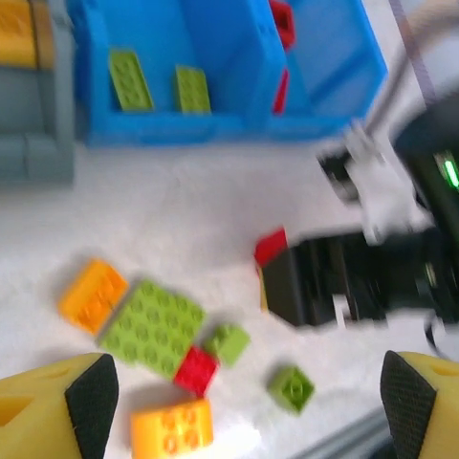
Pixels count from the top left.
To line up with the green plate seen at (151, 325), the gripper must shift left.
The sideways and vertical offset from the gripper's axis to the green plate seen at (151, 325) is 7.6 centimetres left and 12.9 centimetres down.
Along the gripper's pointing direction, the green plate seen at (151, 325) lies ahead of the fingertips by 17.0 centimetres.
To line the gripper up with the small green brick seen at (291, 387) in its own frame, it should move 4.1 centimetres right and 20.9 centimetres down.
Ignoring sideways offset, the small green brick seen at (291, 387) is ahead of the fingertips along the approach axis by 17.8 centimetres.
